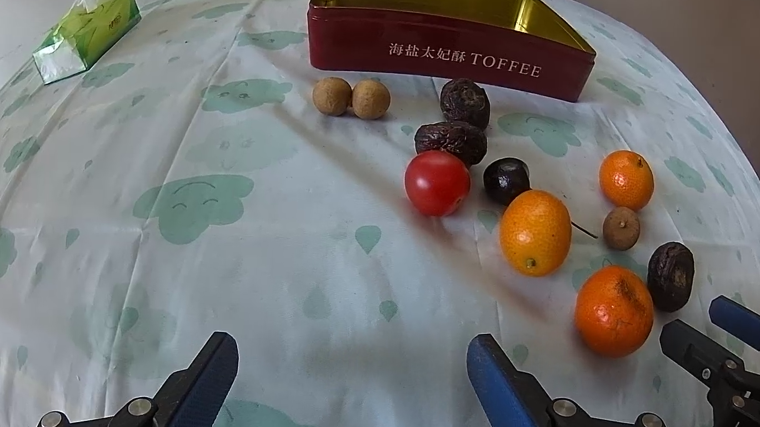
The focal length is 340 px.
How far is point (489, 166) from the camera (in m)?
0.167
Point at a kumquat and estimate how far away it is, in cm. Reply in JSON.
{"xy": [534, 232], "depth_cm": 12.9}
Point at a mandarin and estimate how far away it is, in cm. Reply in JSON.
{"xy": [614, 310], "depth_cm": 11.0}
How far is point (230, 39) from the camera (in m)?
0.267
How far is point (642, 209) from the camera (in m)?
0.175
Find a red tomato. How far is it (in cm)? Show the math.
Position in the image: (437, 182)
Opposite edges: (412, 158), (458, 204)
Size in pixels = √((458 − 412)² + (204 − 158)²) = 65 px
True size ≈ 3.0 cm
Depth = focal length × true size ÷ size in pixels = 340 × 3.0 ÷ 65 = 15.7 cm
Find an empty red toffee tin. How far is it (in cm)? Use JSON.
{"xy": [450, 51], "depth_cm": 21.3}
